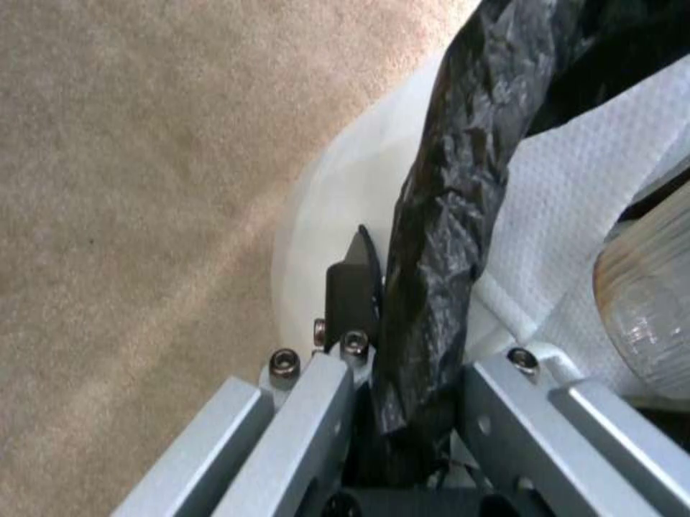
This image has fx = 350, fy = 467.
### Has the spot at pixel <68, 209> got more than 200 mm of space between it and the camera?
Yes

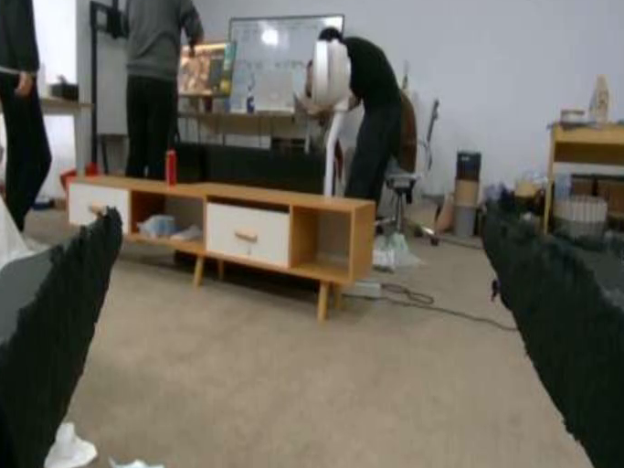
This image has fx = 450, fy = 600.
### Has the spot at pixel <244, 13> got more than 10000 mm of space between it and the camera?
No

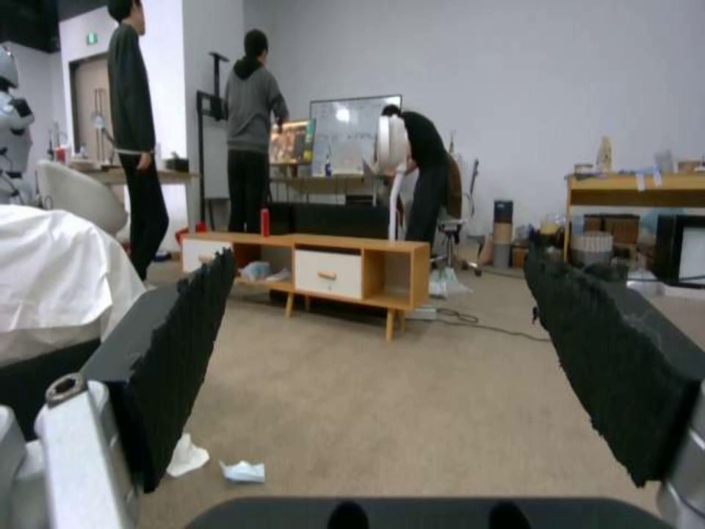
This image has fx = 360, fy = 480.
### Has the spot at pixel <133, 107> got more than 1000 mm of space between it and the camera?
Yes

